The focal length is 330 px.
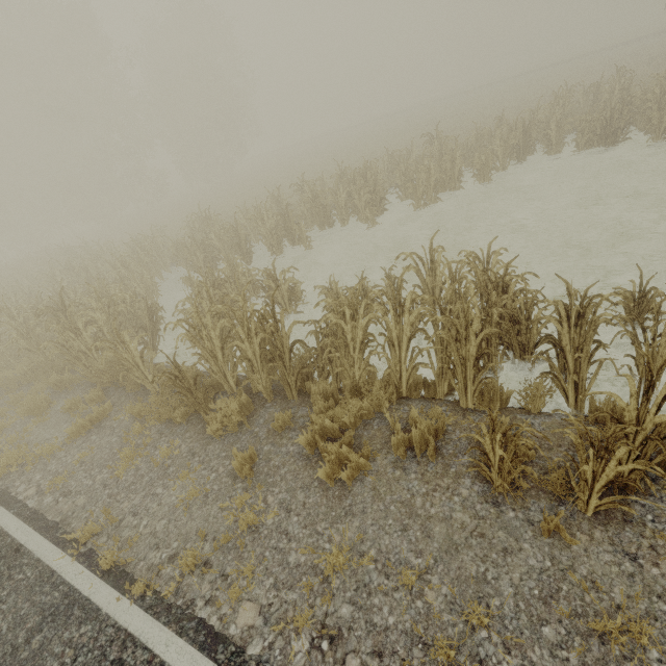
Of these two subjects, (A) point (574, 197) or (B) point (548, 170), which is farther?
(B) point (548, 170)

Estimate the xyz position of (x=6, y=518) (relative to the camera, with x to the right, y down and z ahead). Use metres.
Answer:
(-4.76, 2.71, 4.86)

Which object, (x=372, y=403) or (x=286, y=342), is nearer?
(x=372, y=403)

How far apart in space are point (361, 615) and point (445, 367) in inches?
109

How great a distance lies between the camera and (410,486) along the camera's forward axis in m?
3.68

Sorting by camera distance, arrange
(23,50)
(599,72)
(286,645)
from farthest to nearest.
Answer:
1. (23,50)
2. (599,72)
3. (286,645)

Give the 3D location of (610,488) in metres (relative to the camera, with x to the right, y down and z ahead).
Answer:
(2.60, 1.46, 3.12)

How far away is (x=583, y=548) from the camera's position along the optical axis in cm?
282

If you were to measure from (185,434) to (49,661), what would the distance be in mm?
2745

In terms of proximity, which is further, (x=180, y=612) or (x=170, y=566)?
(x=170, y=566)

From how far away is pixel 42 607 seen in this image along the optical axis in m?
3.59

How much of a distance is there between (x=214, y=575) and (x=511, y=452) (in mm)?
3239

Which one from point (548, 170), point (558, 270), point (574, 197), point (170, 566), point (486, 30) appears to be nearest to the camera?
point (170, 566)

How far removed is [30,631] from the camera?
3408 mm

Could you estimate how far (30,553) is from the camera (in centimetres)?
423

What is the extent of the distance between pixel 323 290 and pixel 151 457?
4.39m

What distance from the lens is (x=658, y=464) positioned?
306cm

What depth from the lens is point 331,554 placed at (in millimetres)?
3232

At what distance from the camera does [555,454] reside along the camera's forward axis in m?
3.52

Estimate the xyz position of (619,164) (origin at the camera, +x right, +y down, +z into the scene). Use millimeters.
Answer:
(9733, -5705, 11305)

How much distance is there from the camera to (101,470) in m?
5.34
